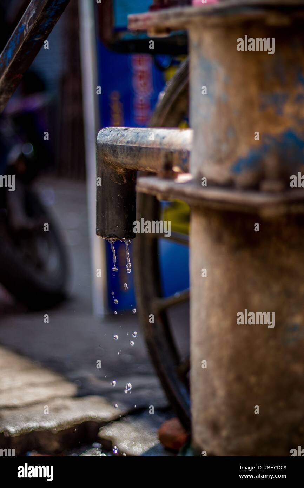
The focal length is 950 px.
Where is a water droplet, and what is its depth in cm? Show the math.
Pixel: (127, 256)
Endpoints: (127, 239), (129, 272)
Size in pixels = sqrt((129 - 127)^2 + (272 - 239)^2) = 33 px
Actual size ≈ 4.7 cm
Distance from the camera = focal length * actual size / size in pixels = 950 * 4.7 / 33 = 135.3 cm
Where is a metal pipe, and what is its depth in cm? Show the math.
Pixel: (125, 167)
Endpoints: (96, 231), (161, 129)
Size in pixels = sqrt((161 - 96)^2 + (231 - 129)^2) = 121 px
Actual size ≈ 14.7 cm
Distance from the camera = focal length * actual size / size in pixels = 950 * 14.7 / 121 = 115.4 cm
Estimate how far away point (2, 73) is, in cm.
126.0
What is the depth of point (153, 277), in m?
1.446
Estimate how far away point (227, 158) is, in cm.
98.1
